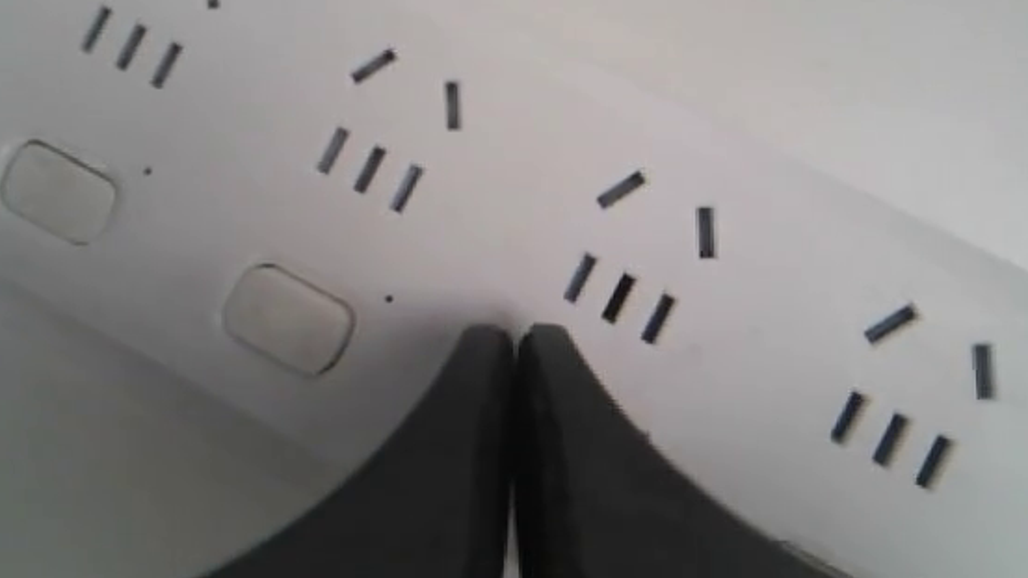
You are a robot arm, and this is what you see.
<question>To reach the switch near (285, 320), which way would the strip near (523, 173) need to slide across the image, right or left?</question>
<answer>left</answer>
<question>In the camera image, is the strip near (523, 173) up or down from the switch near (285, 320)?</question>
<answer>up</answer>
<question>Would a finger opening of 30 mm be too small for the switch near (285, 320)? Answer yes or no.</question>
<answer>No.</answer>
